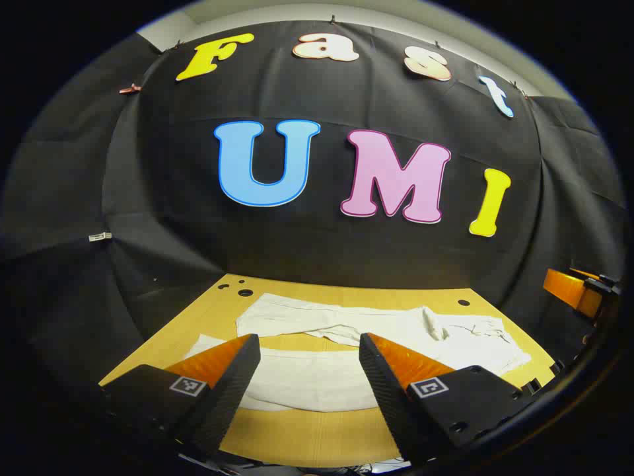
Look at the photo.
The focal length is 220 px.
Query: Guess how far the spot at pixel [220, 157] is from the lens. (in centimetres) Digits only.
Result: 58.6
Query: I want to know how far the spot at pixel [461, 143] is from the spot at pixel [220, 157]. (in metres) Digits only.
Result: 0.806
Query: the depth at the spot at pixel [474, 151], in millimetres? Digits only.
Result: 527
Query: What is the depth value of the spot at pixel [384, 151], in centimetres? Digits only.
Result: 56.1
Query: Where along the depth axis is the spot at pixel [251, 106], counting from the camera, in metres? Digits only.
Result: 0.530
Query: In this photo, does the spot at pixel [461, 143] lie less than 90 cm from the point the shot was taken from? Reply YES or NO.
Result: YES
